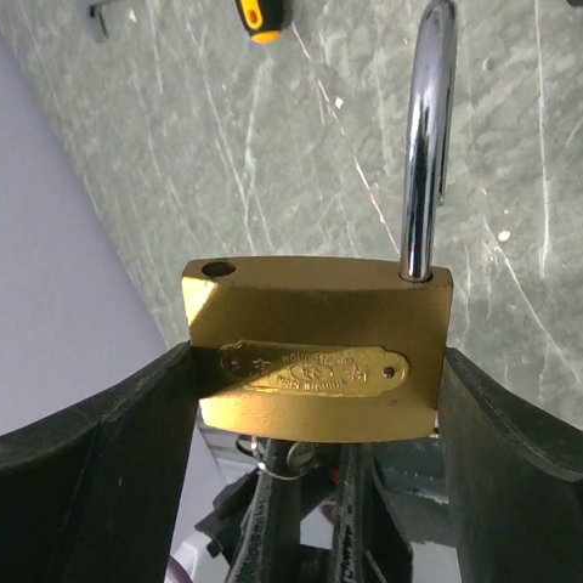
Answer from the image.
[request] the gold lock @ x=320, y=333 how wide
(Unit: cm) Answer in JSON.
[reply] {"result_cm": 6.4}
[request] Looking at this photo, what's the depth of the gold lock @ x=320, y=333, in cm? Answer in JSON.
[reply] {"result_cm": 13.0}
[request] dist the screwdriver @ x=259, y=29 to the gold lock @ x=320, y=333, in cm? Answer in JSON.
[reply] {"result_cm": 28.0}
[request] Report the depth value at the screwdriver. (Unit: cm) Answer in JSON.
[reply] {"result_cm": 34.0}
